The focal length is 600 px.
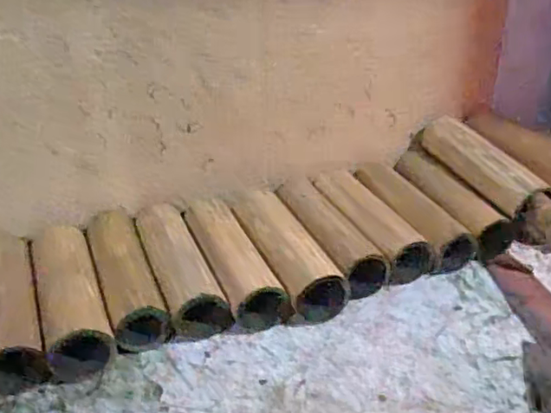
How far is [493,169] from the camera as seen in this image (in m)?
0.68

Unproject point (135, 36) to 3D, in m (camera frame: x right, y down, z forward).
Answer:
(-0.139, -0.168, 0.592)

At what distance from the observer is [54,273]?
58.4cm

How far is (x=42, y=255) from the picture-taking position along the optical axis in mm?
610

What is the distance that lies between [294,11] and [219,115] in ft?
0.47

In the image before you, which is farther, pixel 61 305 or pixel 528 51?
pixel 528 51

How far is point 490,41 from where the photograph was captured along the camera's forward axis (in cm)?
76.6

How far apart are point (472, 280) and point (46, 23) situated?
49.7cm

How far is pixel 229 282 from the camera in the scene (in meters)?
0.57

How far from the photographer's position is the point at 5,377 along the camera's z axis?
50.7 centimetres

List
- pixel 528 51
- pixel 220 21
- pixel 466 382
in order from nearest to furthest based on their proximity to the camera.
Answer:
pixel 466 382 → pixel 220 21 → pixel 528 51

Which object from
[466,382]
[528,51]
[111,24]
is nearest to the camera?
[466,382]

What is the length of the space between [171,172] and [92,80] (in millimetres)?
131

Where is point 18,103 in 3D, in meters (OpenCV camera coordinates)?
(-0.256, -0.103, 0.590)

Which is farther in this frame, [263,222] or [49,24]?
[263,222]

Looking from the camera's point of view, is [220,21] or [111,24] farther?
[220,21]

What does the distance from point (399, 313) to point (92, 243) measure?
1.063 ft

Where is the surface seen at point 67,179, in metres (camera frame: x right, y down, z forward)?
(-0.224, -0.029, 0.638)

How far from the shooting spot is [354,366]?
1.757 ft

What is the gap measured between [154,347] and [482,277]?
34.5cm

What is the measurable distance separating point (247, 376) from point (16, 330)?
20.7 centimetres

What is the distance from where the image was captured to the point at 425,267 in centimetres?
62.0

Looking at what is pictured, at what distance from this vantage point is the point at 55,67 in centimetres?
58.2
